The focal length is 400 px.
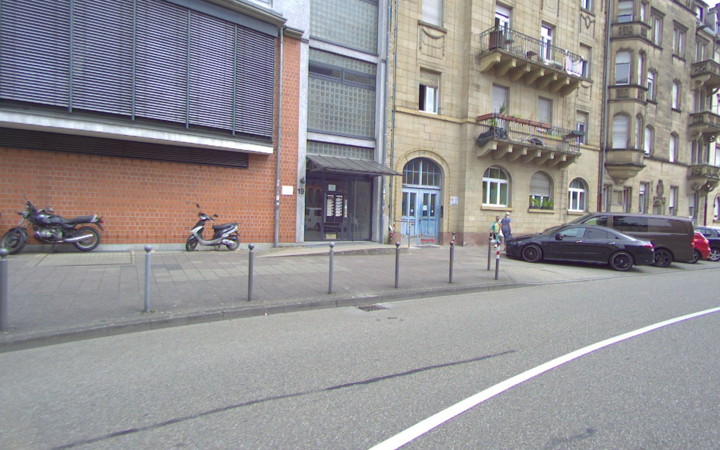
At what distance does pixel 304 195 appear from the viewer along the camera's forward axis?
16.5 m

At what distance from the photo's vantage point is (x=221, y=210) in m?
12.8

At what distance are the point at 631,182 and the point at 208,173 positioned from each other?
26135 millimetres

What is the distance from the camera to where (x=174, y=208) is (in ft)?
39.5

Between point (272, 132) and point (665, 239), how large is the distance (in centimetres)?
1479

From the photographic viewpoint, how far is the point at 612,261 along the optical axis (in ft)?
43.9

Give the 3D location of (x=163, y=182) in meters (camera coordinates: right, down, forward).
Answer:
(-5.91, -1.22, 11.85)

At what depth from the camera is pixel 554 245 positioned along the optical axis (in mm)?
13914

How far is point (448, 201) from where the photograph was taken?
698 inches

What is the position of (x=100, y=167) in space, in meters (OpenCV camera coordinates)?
(-7.25, -1.54, 11.03)

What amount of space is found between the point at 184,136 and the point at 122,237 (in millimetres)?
3345

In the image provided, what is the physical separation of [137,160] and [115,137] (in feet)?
2.69

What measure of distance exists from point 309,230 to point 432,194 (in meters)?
5.72

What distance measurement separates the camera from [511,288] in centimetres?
914

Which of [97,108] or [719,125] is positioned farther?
[719,125]

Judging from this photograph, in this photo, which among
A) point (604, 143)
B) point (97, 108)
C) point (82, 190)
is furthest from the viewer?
point (604, 143)

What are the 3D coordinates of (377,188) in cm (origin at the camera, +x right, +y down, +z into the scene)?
(69, -139, 1576)

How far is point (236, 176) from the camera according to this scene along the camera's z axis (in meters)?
12.9

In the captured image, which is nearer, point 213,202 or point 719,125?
point 213,202

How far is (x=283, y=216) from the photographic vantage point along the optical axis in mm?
13803

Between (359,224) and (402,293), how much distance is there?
931 centimetres

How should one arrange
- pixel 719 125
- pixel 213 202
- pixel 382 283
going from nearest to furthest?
pixel 382 283
pixel 213 202
pixel 719 125

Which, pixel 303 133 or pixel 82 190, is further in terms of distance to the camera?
pixel 303 133
